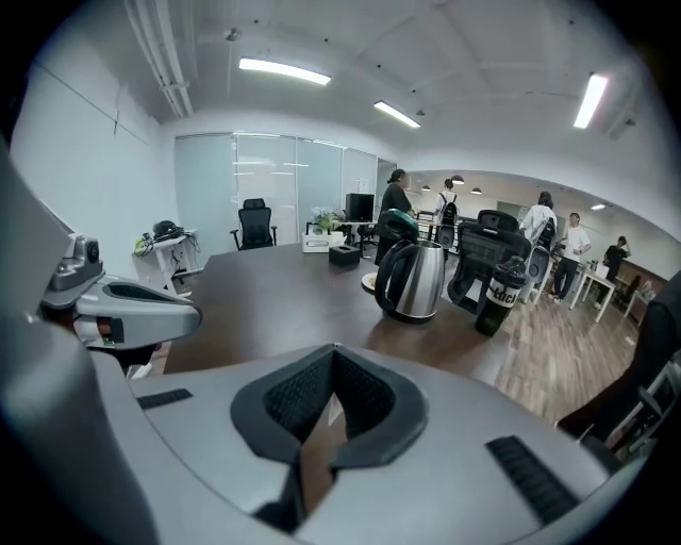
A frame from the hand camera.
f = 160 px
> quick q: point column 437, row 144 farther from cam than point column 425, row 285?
yes
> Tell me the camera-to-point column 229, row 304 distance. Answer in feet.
about 1.4 ft
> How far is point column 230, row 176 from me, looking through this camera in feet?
about 7.3 ft
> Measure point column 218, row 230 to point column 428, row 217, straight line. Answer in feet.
about 16.4 ft
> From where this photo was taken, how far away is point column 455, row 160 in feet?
about 9.5 ft
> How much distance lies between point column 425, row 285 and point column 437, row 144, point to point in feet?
about 15.5 ft
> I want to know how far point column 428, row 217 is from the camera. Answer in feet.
about 13.5 ft
